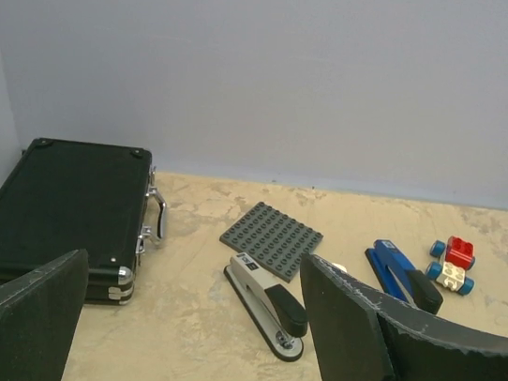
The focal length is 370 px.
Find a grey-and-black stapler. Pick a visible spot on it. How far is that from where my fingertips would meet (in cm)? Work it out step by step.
Where the fingertips would meet: at (193, 262), depth ≈ 14.8 cm
Grey-and-black stapler: at (277, 313), depth ≈ 43.1 cm
Ahead = object depth − fingertip depth = 43.1 − 14.8 = 28.3 cm
Right of the fingertips ≈ 8.3 cm
Down from the fingertips ≈ 10.8 cm
Distance = √(ahead² + right² + down²) = √(28.3² + 8.3² + 10.8²) = 31.4 cm
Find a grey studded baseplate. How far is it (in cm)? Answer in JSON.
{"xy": [276, 240], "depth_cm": 59.0}
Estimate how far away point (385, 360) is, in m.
0.078
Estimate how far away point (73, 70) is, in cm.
62.7
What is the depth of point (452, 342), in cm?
6.4
